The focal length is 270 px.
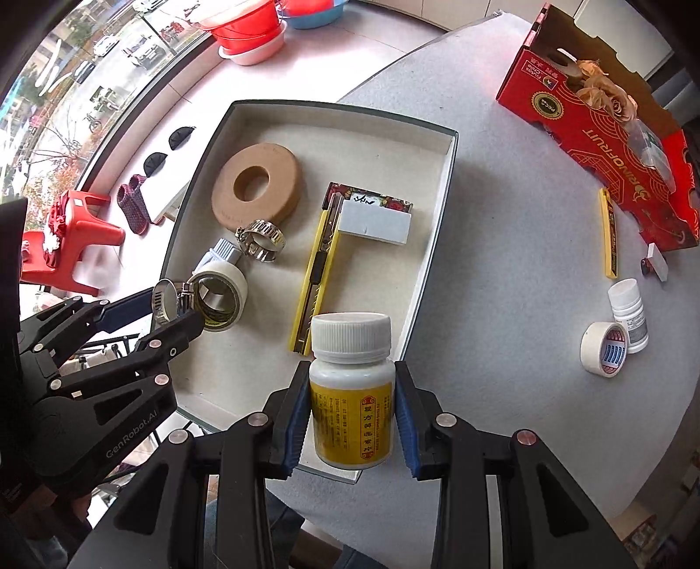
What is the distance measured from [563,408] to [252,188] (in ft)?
1.187

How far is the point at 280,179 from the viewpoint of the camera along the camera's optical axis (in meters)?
0.193

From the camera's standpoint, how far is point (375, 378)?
0.303 feet

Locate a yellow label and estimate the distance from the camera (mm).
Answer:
(352, 394), 90 mm

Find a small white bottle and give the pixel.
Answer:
[630, 315]

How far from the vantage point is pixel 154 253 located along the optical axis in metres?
0.816

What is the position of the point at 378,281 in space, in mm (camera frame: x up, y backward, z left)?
(13, -205, -19)

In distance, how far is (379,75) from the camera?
211 millimetres

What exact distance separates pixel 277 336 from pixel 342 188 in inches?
5.01

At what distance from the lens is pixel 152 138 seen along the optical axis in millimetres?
848

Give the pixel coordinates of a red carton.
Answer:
[613,145]

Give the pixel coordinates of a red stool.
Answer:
[65, 244]

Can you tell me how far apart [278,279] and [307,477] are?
0.602 feet

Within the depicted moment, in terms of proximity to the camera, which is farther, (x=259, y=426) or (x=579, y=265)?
(x=579, y=265)

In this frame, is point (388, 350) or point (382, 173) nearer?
point (388, 350)

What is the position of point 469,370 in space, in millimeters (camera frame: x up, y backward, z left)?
(-58, -202, -95)

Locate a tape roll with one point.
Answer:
(603, 350)

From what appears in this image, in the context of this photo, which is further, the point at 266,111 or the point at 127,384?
the point at 266,111

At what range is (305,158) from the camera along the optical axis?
209 mm

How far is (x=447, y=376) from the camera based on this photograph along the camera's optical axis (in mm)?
203

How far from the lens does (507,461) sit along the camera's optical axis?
0.196 ft

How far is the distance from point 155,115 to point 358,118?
1.355m
